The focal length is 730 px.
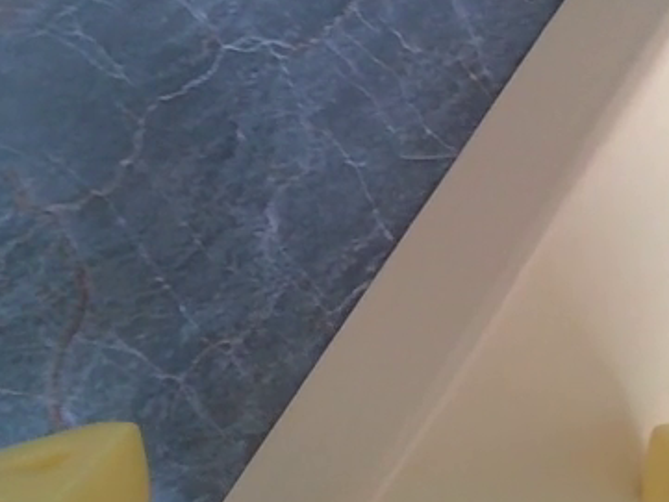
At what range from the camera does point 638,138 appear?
9.0 centimetres

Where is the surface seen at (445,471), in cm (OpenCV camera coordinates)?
(1.4, 2.7, 9.1)

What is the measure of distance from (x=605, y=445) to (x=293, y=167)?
0.064 metres

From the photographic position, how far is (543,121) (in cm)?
10.6

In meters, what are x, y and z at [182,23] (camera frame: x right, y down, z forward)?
(-0.024, -0.036, 0.115)

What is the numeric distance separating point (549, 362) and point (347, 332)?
0.042 meters

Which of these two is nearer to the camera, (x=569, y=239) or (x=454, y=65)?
(x=569, y=239)

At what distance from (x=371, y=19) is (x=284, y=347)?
58mm

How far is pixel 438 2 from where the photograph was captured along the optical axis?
0.401ft

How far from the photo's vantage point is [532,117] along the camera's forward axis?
110 millimetres

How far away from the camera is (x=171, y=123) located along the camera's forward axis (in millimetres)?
118

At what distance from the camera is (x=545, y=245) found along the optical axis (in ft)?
0.295

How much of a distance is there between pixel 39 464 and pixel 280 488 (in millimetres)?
40

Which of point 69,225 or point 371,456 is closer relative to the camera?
point 371,456

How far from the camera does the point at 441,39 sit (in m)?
0.124

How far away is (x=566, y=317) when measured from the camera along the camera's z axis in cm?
9.2

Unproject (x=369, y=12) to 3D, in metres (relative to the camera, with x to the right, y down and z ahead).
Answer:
(0.006, -0.040, 0.120)

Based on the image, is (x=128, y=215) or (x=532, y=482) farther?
(x=128, y=215)

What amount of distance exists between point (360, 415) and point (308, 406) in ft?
0.065

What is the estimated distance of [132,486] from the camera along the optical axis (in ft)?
0.316

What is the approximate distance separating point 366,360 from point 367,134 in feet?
0.125
